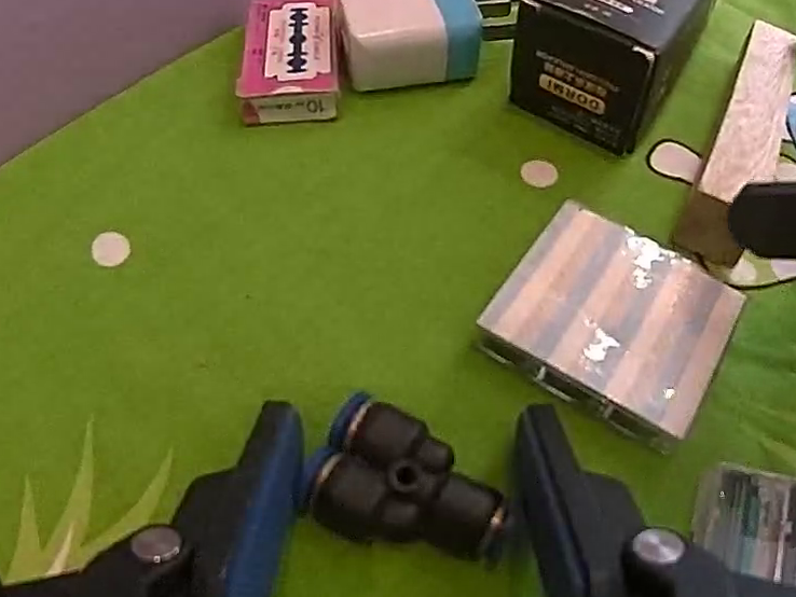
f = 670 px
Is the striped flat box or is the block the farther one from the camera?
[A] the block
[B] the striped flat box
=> [A]
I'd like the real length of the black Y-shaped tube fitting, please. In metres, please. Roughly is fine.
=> 0.03 m.
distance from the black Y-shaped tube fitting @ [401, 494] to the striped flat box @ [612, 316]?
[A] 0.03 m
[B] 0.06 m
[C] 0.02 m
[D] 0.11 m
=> [B]
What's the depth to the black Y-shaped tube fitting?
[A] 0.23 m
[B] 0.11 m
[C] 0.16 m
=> [B]
